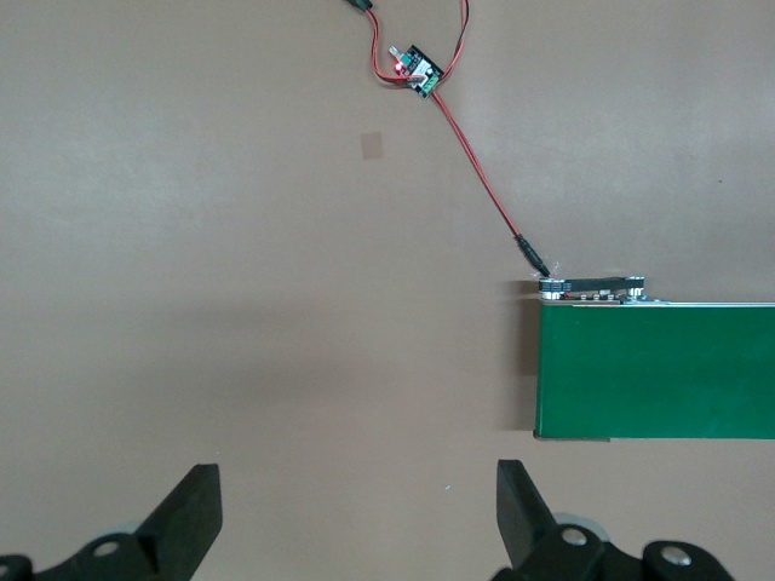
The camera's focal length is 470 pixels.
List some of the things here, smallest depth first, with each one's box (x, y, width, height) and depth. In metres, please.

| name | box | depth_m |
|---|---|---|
| green battery pack | [535, 289, 240, 150] | 0.502 |
| small circuit board | [390, 45, 53, 54] | 0.524 |

